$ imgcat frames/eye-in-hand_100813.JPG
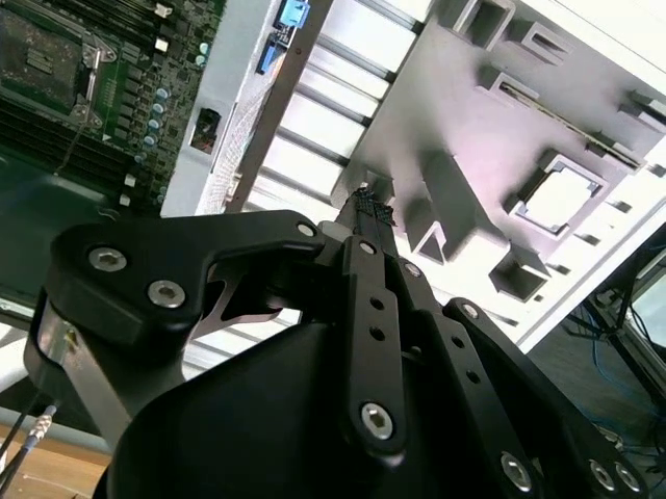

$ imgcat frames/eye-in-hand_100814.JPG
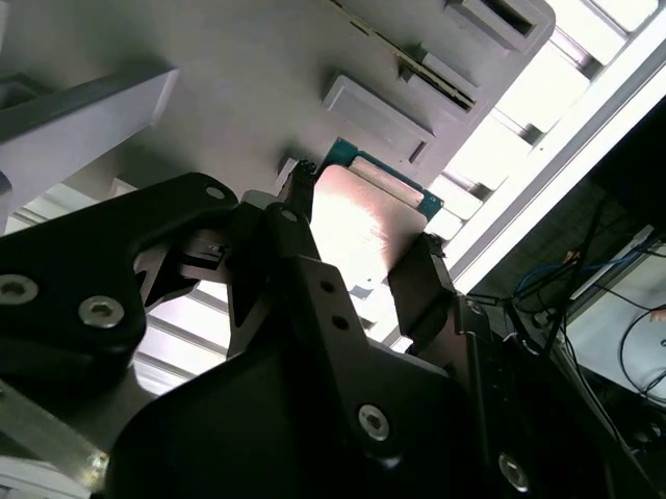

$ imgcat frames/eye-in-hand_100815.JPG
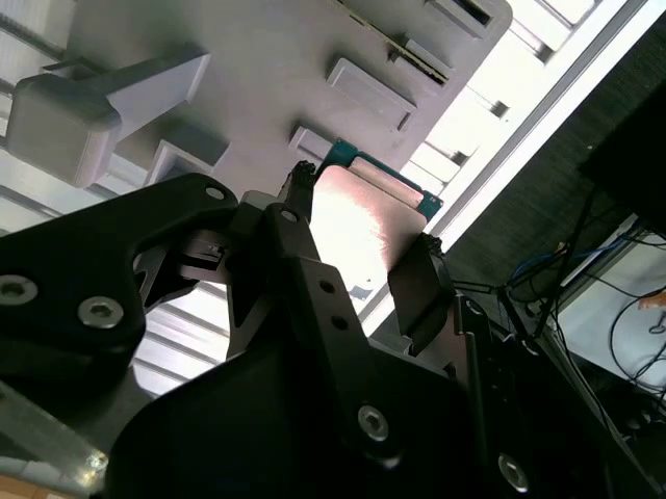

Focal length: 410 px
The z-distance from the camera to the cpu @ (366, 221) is 14.6 cm.
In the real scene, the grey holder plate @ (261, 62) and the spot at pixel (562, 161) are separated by 111.0 cm, point to point.
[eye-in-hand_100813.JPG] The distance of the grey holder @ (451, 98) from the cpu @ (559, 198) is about 12.7 cm.
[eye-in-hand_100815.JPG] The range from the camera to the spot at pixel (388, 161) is 27.9 cm.
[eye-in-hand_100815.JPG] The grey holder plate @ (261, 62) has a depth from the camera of 25.0 cm.
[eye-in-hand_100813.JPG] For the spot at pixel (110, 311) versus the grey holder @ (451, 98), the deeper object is the grey holder @ (451, 98).
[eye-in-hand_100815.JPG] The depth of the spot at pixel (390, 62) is 24.7 cm.
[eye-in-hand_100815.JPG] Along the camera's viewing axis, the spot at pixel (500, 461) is 6.7 cm out.
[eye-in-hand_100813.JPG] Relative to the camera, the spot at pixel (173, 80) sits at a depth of 31.2 cm.
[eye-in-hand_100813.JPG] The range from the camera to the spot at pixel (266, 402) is 6.6 cm.
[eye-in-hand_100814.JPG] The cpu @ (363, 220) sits 14.5 cm from the camera.
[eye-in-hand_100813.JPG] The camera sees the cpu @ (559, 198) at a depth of 35.0 cm.
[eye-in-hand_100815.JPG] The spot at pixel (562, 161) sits 112.2 cm from the camera.
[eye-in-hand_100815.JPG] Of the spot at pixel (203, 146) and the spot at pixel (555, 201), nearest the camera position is the spot at pixel (203, 146).
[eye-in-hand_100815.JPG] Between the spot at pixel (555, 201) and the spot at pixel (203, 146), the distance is 118.2 cm.
